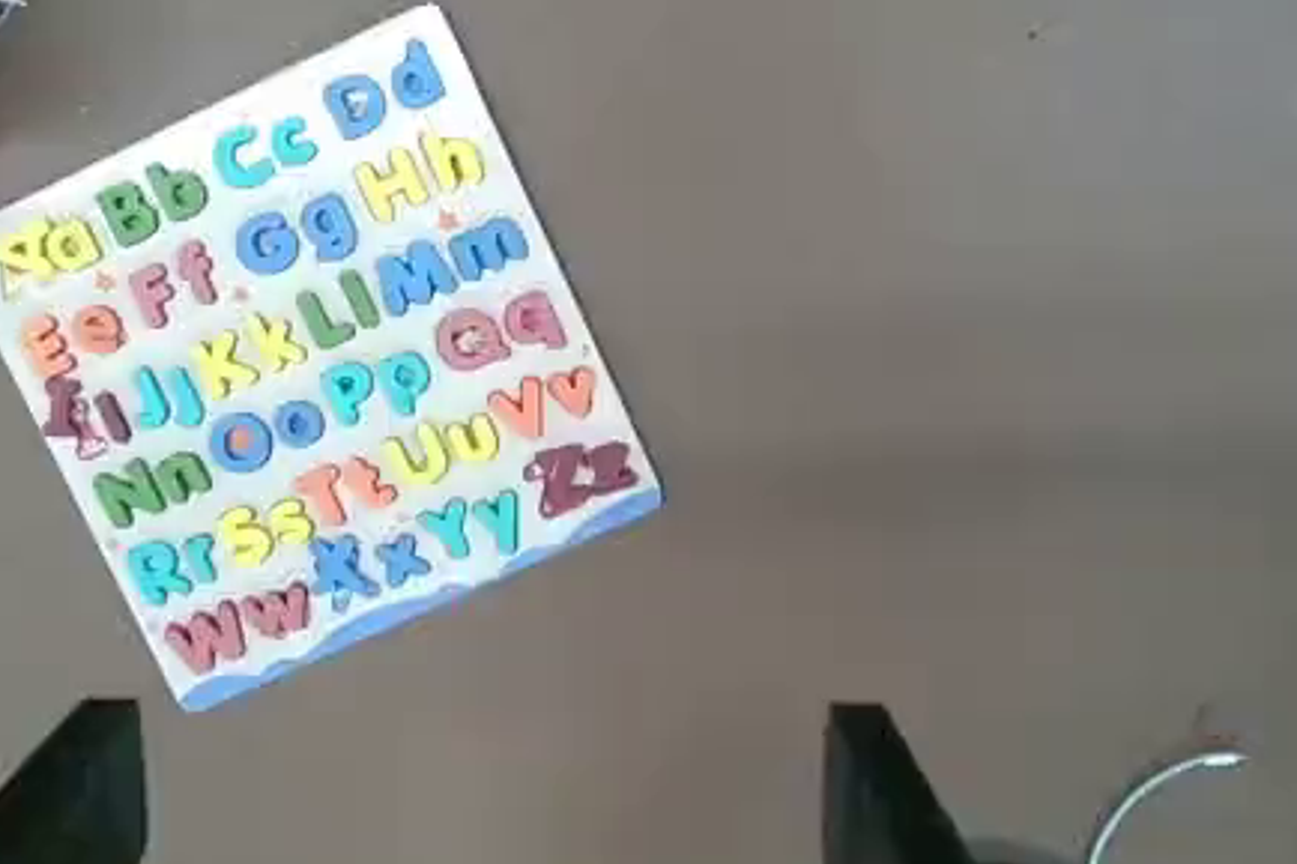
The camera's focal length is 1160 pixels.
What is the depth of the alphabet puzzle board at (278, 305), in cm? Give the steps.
Actual span ≈ 29.9 cm
Edges: (190, 118), (423, 610)
Apparent span = √((423 - 190)² + (610 - 118)²) = 544 px
Distance from the camera = focal length × actual span / apparent span = 1160 × 29.9 / 544 = 63.8 cm
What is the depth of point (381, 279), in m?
0.631
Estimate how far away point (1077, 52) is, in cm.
62.2
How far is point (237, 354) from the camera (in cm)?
63.6
